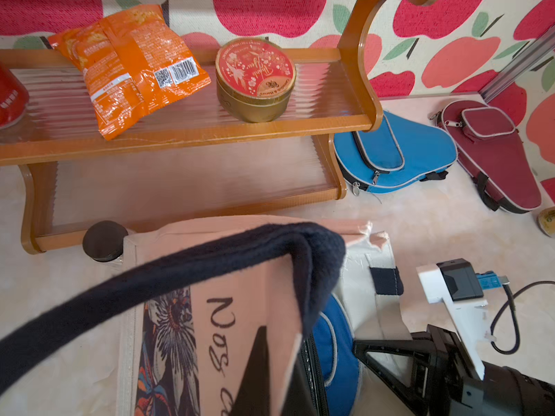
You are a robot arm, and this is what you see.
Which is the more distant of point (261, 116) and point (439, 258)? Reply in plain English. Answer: Of the pair point (261, 116) and point (439, 258), the one farther out is point (439, 258).
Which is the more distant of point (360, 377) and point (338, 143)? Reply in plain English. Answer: Of the pair point (360, 377) and point (338, 143), the one farther out is point (338, 143).
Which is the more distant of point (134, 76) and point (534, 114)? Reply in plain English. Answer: Of the pair point (134, 76) and point (534, 114), the one farther out is point (534, 114).
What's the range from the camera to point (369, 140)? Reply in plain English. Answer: The camera sees point (369, 140) at a depth of 47.1 centimeters.
